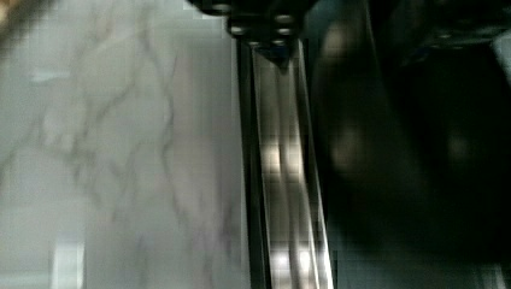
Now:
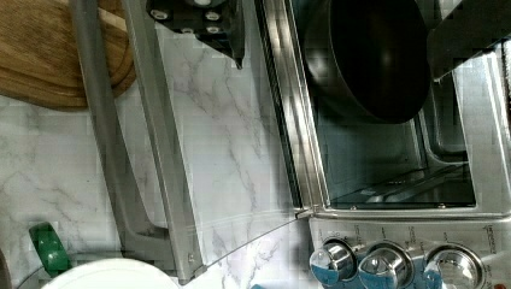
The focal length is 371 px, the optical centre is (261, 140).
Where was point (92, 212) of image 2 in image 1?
out of view
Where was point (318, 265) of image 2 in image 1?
out of view
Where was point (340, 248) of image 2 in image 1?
out of view
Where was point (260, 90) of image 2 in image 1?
[232, 178]
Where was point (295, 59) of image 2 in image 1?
[299, 121]
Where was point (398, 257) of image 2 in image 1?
out of view
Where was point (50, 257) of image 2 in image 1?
out of view
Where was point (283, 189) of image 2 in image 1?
out of view
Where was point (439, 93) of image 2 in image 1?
out of view
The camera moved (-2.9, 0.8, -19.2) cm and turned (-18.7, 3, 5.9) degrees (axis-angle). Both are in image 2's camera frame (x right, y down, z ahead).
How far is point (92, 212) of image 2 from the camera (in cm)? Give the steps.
Same point in image 1: out of view, so can't triangulate
Depth by eye ≈ 29.4 cm
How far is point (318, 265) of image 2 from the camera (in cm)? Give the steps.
Same point in image 1: out of view, so can't triangulate
Depth by eye ≈ 34.8 cm
